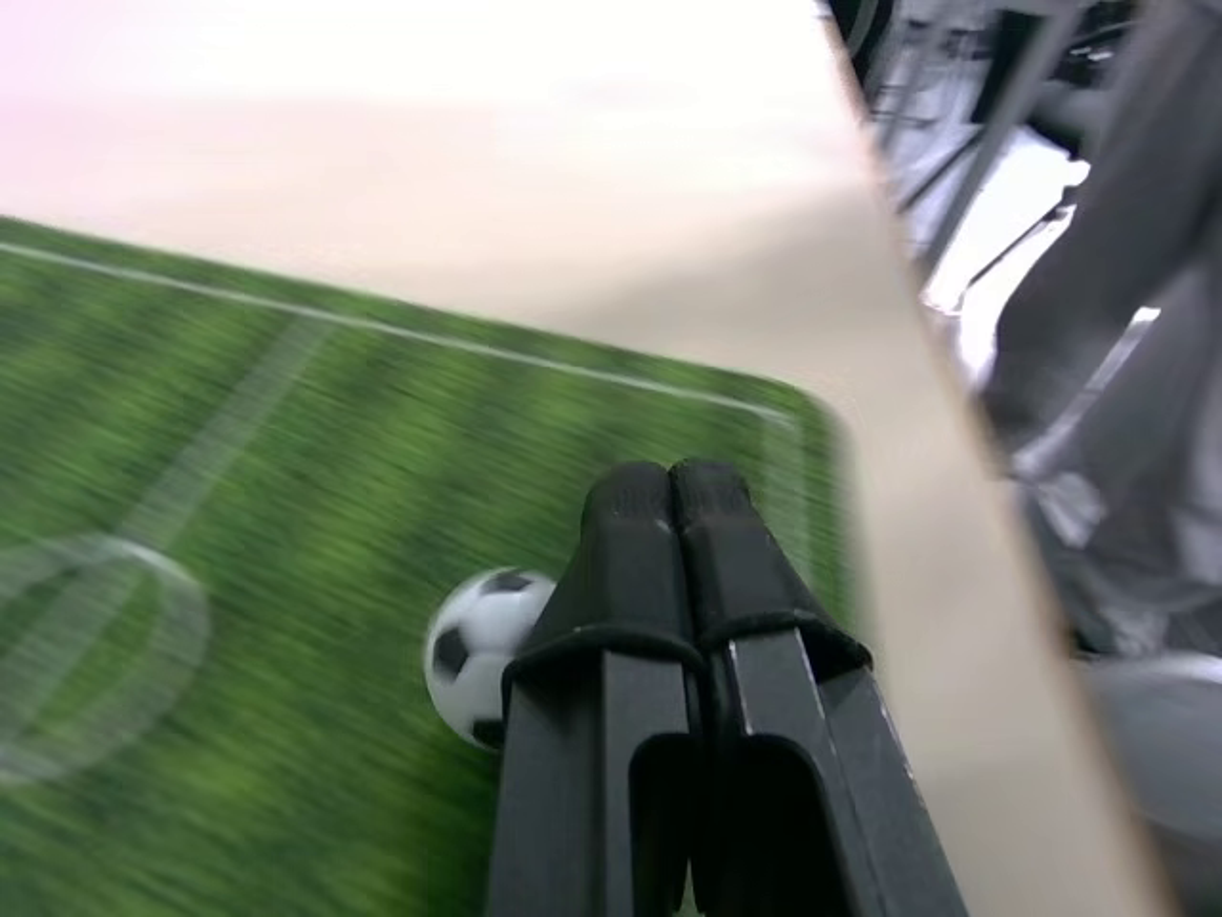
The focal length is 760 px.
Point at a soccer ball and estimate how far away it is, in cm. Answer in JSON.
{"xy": [482, 652], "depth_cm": 10.4}
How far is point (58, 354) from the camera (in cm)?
16.0
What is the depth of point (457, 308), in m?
0.19
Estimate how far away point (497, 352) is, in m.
0.17
